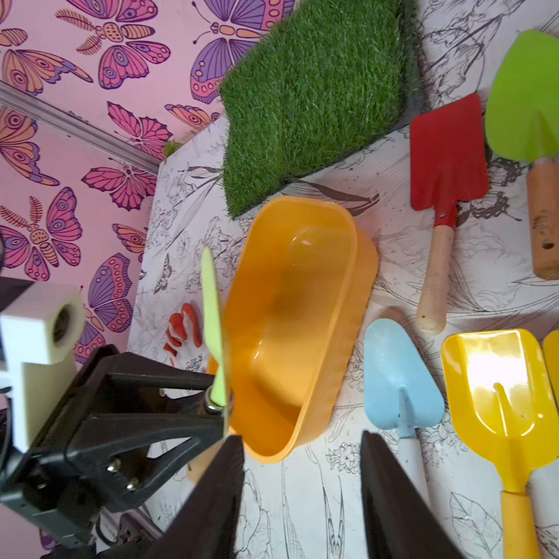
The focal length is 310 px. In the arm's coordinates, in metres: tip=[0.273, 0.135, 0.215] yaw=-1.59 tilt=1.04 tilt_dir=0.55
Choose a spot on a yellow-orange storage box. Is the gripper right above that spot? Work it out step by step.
Yellow-orange storage box: pixel (299, 315)
Where the gripper would land: (483, 421)
Error right in the picture ≈ -0.183 m
Error up in the picture ≈ 0.101 m
Picture right, in the arm's axes = (cos(yaw), sin(yaw)) = (cos(-1.59), sin(-1.59)) = (-0.019, -1.000)
Picture up, in the arm's axes = (-sin(yaw), cos(yaw)) = (1.000, -0.019)
Move = error right * picture right + error up * picture up = -0.183 * (-0.019, -1.000) + 0.101 * (1.000, -0.019) = (0.104, 0.181) m
Goal = tip + move = (0.273, 0.135) + (0.104, 0.181) = (0.377, 0.316) m
Distance to move = sqrt(0.104^2 + 0.181^2) = 0.209 m
Lined up (within 0.02 m)? 0.209 >= 0.02, so no
